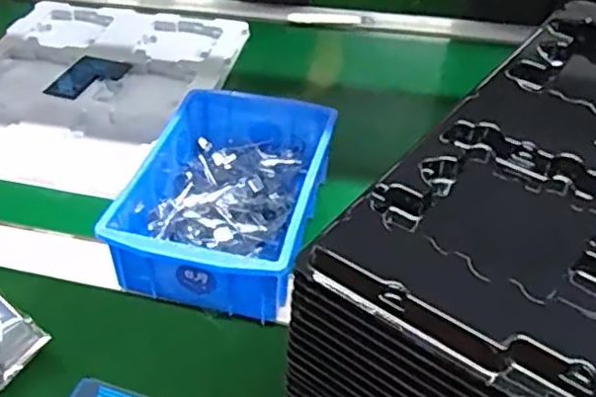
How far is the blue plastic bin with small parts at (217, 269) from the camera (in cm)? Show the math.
Edges: (240, 91), (192, 306)
Actual span: about 17.2 cm
Span in pixels = sqrt((240 - 192)^2 + (306 - 91)^2) = 220 px
Focal length: about 640 px
Depth = focal length * actual span / span in pixels = 640 * 17.2 / 220 = 50.0 cm
